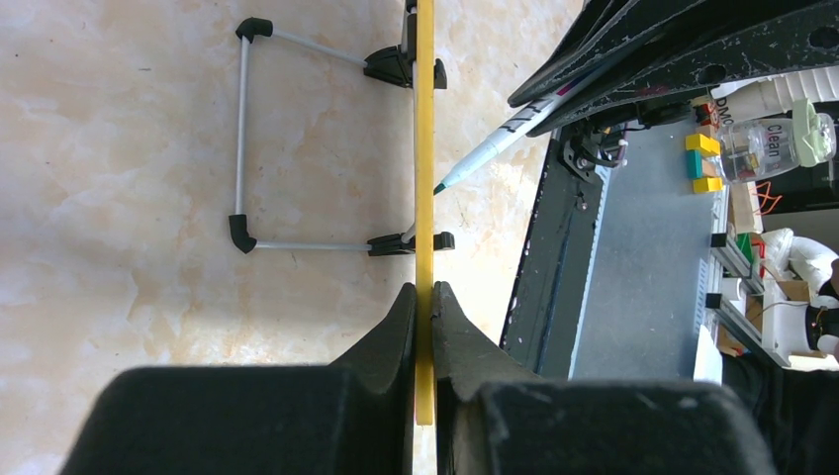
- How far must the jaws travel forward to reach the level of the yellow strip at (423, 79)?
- 0.052 m.
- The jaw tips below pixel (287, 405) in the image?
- No.
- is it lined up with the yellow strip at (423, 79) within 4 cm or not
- No.
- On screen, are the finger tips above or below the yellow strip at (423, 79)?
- Below.
